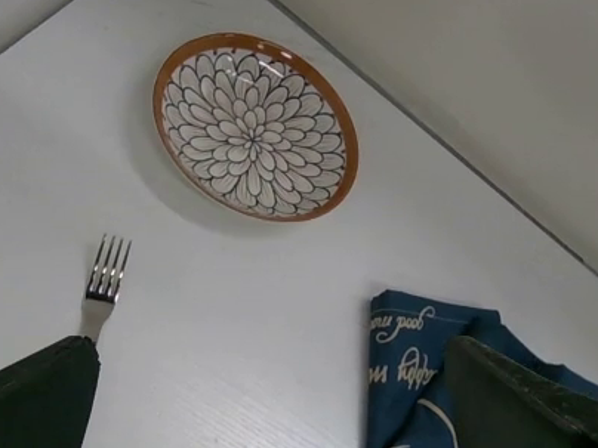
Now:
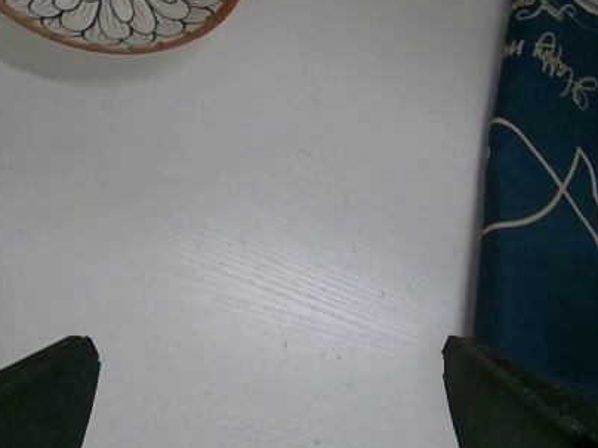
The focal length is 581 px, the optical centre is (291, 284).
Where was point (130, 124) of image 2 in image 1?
[238, 267]
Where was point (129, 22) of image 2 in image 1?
[256, 196]
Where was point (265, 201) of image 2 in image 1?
[324, 352]
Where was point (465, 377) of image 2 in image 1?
on the gripper
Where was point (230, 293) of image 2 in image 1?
[281, 418]
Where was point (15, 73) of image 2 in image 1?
[167, 209]
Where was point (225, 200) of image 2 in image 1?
[294, 343]
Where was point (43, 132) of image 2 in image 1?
[174, 255]
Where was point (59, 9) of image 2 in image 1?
[211, 175]
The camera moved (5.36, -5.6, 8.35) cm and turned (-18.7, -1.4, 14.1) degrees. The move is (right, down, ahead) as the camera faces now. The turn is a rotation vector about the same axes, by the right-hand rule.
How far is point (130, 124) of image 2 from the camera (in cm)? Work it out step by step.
In image 1: (238, 267)
Lens distortion: small
Without the rotation = (238, 267) rotated by (18.7, 1.4, -14.1) degrees = (222, 84)
Disparity in x = 222 - 130 = 92 px
Pixels from centre = 222 - 291 = -69 px
Depth = (focal length * move right - pixels from centre * move ahead) / disparity = (581 * 5.36 - (-69) * 8.35) / 92 = (3114.16 - (-576.15)) / 92 = 3690.31 / 92 = 40.1 cm
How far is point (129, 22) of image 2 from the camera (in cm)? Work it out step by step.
In image 1: (256, 196)
Lens distortion: small
Without the rotation = (256, 196) rotated by (18.7, 1.4, -14.1) degrees = (220, -2)
Disparity in x = 220 - 129 = 91 px
Pixels from centre = 220 - 291 = -71 px
Depth = (focal length * move right - pixels from centre * move ahead) / disparity = (581 * 5.36 - (-71) * 8.35) / 91 = (3114.16 - (-592.85)) / 91 = 3707.01 / 91 = 40.7 cm
